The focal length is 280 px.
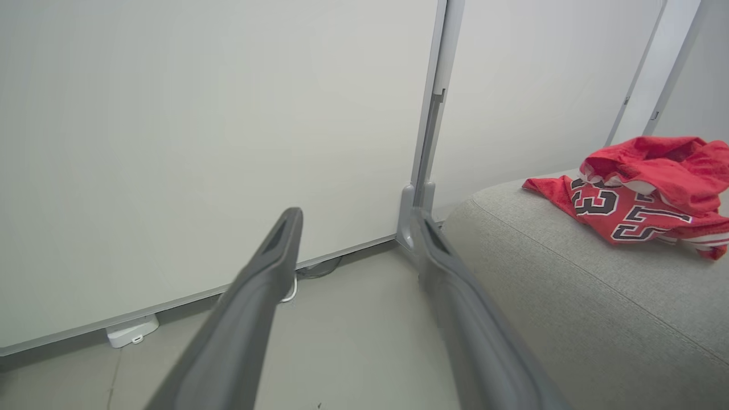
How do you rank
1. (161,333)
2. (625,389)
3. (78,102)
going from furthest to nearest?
(161,333), (78,102), (625,389)

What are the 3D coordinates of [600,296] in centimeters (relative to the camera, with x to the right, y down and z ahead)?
(29.8, 12.7, 34.1)

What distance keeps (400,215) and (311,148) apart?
0.363 metres

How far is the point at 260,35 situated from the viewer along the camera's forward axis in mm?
469

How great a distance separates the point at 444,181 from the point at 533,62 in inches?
17.10

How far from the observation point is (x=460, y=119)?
786 mm

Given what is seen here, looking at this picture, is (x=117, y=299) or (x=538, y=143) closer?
(x=117, y=299)

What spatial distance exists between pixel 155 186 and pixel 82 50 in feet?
0.736

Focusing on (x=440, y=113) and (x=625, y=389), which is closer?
(x=625, y=389)

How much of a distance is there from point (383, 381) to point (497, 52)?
33.00 inches

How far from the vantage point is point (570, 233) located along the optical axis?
414 mm

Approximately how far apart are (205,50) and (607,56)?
49.81 inches

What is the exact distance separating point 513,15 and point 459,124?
0.985ft

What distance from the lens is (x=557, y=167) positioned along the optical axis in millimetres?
1145

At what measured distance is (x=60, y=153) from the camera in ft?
1.324

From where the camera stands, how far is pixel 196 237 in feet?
1.858

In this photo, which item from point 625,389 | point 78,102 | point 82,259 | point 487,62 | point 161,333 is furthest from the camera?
point 487,62

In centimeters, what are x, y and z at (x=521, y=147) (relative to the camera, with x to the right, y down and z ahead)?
(55.4, -17.2, 97.3)

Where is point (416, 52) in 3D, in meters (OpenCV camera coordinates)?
(0.118, -0.328, 0.628)

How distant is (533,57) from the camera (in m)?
0.798

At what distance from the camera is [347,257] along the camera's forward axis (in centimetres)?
87.7

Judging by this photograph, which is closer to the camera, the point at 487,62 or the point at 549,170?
the point at 487,62

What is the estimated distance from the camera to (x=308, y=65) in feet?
1.730
